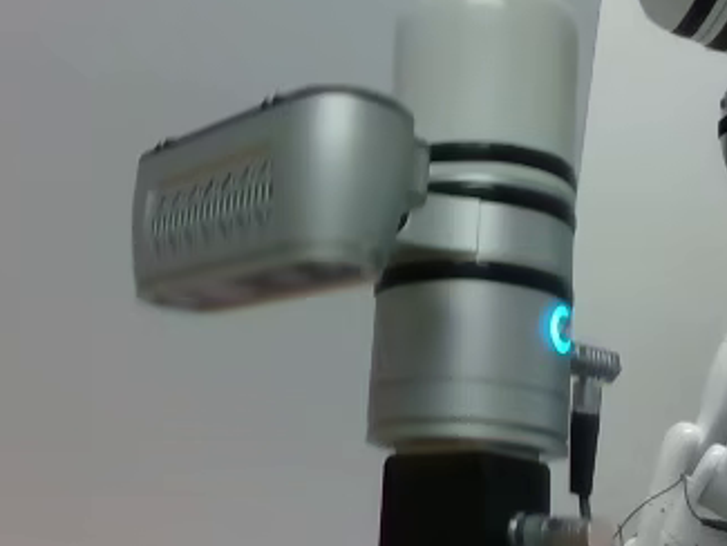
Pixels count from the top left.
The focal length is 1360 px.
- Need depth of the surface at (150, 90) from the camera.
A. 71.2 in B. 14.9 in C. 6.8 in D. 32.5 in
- D. 32.5 in
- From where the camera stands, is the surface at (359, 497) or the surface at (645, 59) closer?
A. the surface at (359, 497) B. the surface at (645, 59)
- A. the surface at (359, 497)
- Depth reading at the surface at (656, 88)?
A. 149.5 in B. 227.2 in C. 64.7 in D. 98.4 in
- D. 98.4 in
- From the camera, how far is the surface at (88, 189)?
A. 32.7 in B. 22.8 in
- A. 32.7 in
